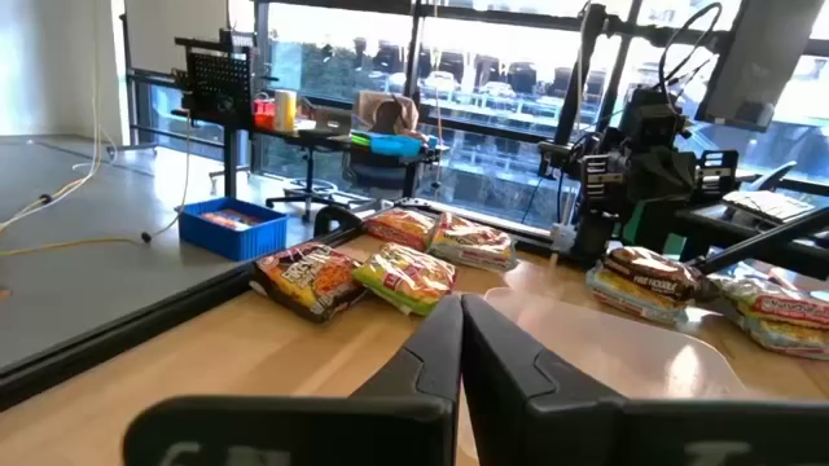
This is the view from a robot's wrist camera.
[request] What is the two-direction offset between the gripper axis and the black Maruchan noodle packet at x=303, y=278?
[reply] 0.136 m to the left, then 0.142 m down
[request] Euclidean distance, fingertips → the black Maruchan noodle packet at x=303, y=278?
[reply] ~0.371 m
